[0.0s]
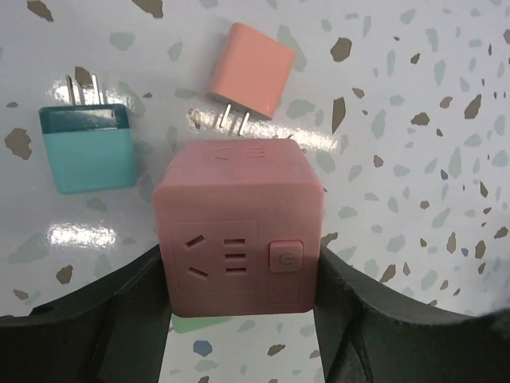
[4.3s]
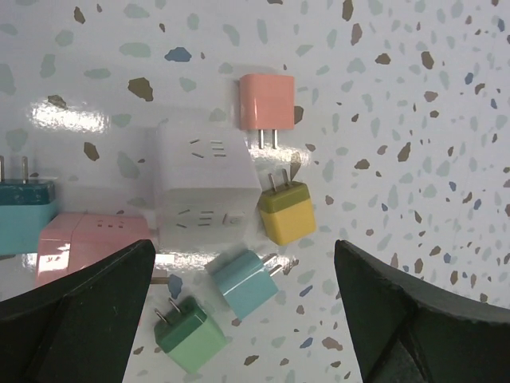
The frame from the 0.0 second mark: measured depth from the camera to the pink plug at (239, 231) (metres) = 0.106
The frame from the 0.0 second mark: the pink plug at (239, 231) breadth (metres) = 0.056
